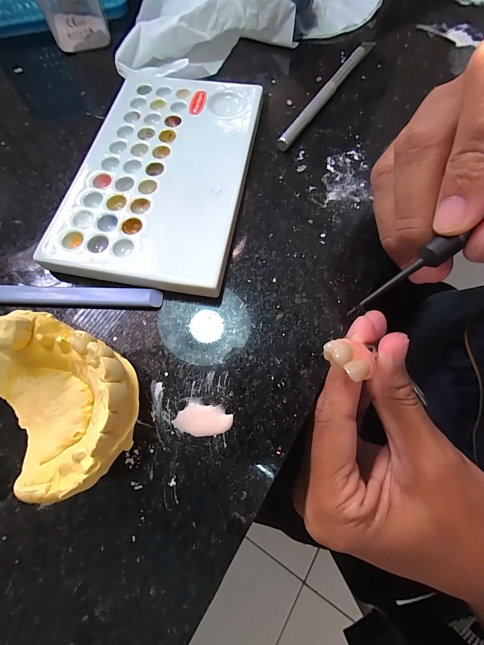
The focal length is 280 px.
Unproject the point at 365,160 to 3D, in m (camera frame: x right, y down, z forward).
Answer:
(0.077, -0.101, 0.174)

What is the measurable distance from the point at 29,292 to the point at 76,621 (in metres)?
0.134

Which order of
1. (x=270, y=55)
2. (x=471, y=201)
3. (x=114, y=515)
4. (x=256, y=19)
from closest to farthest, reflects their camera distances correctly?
(x=471, y=201) < (x=114, y=515) < (x=256, y=19) < (x=270, y=55)

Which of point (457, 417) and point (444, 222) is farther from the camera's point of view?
point (457, 417)

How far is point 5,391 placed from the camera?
0.366 feet

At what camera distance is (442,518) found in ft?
0.356

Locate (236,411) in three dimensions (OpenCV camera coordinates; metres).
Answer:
(-0.002, 0.039, 0.121)

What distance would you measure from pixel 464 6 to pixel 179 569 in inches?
17.32

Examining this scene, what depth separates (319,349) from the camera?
0.428ft

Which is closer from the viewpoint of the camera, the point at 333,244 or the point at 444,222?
the point at 444,222

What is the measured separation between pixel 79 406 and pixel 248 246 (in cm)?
10.9

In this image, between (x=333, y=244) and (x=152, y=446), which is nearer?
(x=152, y=446)

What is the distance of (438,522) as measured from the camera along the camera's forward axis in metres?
0.108

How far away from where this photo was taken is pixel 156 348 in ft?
0.432

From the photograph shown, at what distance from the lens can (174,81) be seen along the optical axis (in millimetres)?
187

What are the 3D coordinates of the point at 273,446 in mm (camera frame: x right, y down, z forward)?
(13, 51, 115)

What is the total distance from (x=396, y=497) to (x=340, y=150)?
191mm

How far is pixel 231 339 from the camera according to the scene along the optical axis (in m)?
0.133

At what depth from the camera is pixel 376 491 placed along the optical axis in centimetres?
11.4

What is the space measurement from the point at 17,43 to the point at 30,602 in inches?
15.09

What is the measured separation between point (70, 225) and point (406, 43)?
0.929 feet

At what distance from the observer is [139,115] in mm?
177

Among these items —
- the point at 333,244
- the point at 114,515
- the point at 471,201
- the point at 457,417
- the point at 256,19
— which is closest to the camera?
the point at 471,201
